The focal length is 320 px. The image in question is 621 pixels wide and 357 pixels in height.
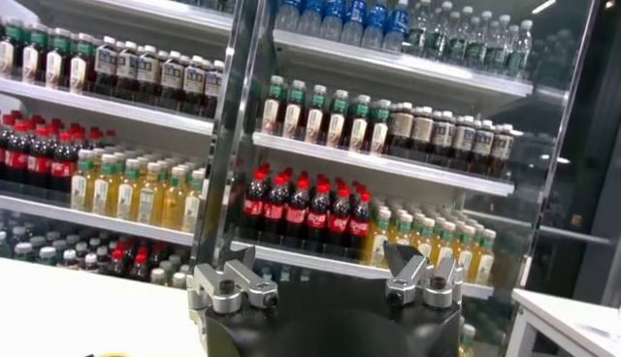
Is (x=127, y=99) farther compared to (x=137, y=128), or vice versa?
(x=137, y=128)

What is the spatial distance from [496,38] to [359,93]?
1.661ft

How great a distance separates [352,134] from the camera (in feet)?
3.436

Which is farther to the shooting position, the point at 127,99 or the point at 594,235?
the point at 594,235

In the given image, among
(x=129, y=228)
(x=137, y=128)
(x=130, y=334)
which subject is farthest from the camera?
(x=137, y=128)

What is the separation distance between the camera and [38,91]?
0.963 metres

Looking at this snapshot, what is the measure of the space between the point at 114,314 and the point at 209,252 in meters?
0.511

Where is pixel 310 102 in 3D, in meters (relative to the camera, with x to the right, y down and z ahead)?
(-0.014, -0.263, 1.058)

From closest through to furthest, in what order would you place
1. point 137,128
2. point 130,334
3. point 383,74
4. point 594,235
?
point 130,334 → point 383,74 → point 137,128 → point 594,235

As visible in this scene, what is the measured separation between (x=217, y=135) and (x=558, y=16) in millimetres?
1140

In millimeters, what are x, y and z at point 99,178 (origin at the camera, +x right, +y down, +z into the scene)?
(-680, -11, 1012)

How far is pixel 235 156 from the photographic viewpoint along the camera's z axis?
0.916m

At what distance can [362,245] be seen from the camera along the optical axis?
3.525 feet

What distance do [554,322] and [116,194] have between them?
1272 mm

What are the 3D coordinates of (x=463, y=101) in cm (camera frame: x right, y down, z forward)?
(59.9, -32.5, 128.6)

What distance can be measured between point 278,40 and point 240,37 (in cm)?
17.7

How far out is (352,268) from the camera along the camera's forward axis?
40.80 inches

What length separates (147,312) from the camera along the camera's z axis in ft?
1.480

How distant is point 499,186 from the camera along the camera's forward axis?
1.065 m

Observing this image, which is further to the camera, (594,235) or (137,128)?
(594,235)

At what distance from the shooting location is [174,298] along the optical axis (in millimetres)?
501

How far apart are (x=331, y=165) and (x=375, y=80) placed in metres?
0.374

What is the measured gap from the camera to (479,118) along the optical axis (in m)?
1.339
